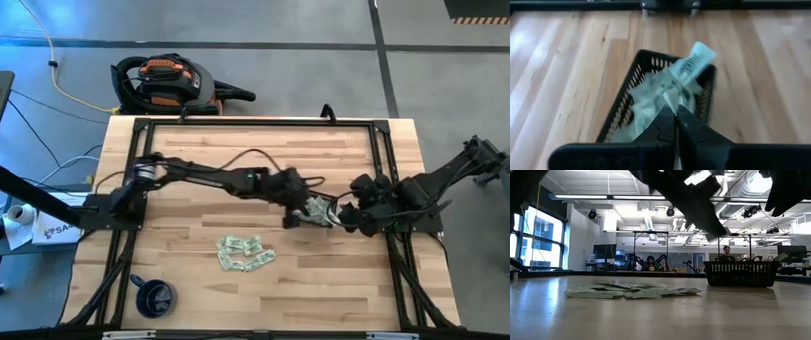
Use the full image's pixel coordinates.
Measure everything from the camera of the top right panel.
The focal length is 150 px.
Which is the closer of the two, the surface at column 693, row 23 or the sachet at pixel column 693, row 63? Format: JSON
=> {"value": "sachet at pixel column 693, row 63"}
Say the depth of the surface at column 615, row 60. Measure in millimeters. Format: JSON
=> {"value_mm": 280}
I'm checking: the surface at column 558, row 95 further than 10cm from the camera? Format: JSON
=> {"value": true}
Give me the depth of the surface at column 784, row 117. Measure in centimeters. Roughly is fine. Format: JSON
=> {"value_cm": 22}
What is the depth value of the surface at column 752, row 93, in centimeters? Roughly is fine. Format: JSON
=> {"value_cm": 24}
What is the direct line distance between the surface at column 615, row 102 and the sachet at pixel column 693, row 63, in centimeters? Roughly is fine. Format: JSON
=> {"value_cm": 11}
